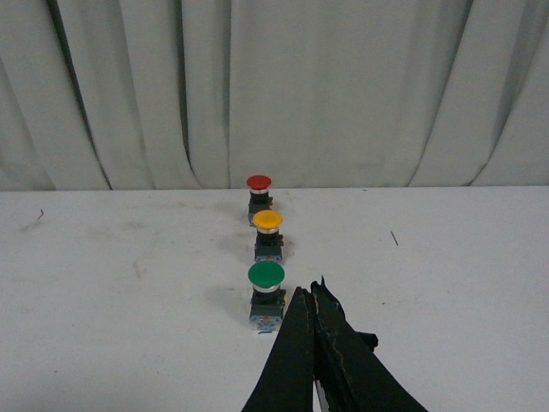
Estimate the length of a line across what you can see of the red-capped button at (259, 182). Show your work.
Real size ≈ 3.6 cm
Edges: (247, 182), (270, 182)
Apparent size = 270 - 247 = 23 px
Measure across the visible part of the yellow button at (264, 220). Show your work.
Real size ≈ 3.7 cm
Edges: (252, 220), (282, 220)
Apparent size = 282 - 252 = 30 px
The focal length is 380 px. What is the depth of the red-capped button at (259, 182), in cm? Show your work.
Depth = focal length · real size / apparent size = 380 · 3.6 / 23 = 59.5 cm
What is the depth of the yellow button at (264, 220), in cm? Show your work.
Depth = focal length · real size / apparent size = 380 · 3.7 / 30 = 46.9 cm
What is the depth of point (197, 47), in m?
0.543
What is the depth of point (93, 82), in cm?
57.9
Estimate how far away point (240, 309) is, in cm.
44.9
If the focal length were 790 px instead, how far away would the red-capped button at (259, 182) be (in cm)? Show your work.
Depth = focal length · real size / apparent size = 790 · 3.6 / 23 = 123.7 cm
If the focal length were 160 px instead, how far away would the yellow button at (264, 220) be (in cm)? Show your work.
Depth = focal length · real size / apparent size = 160 · 3.7 / 30 = 19.7 cm
